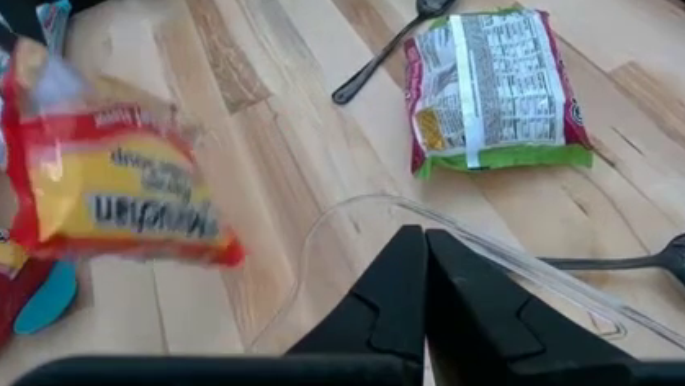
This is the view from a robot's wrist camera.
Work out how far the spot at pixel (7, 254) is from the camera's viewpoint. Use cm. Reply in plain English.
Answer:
Measured from the camera, the spot at pixel (7, 254) is 37.6 centimeters away.
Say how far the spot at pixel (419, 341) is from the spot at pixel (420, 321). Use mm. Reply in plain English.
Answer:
The segment joining the spot at pixel (419, 341) and the spot at pixel (420, 321) has a length of 5 millimeters.
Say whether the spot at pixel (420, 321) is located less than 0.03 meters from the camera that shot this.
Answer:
No
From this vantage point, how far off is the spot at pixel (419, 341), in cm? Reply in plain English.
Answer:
The range from the camera to the spot at pixel (419, 341) is 6.2 centimeters.
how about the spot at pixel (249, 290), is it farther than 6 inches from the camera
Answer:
Yes
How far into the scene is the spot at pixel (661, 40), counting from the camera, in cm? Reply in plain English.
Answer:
The z-distance from the camera to the spot at pixel (661, 40) is 37.5 centimeters.
